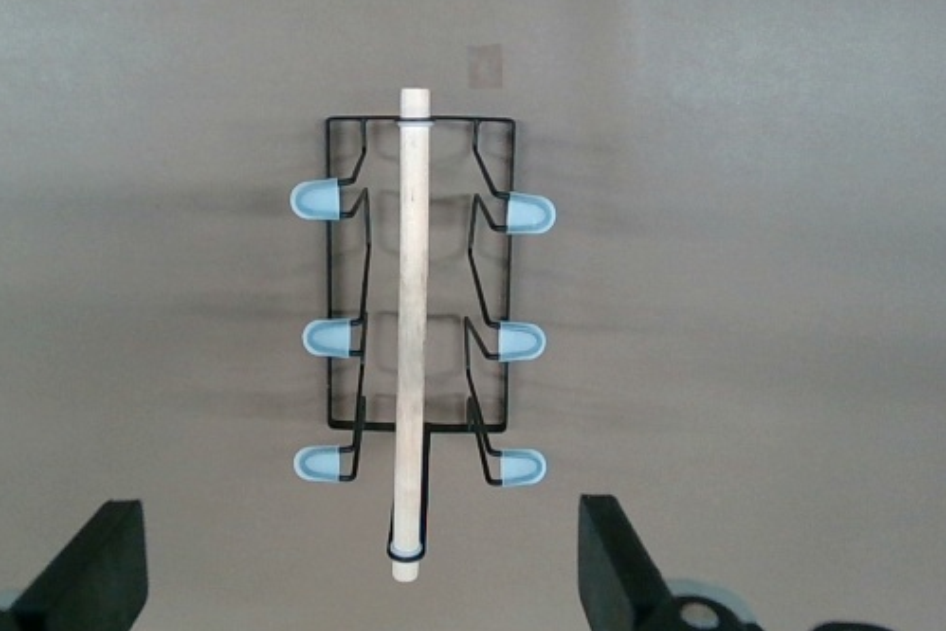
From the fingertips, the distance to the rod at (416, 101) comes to 219 millimeters.
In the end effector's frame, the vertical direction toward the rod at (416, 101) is up.
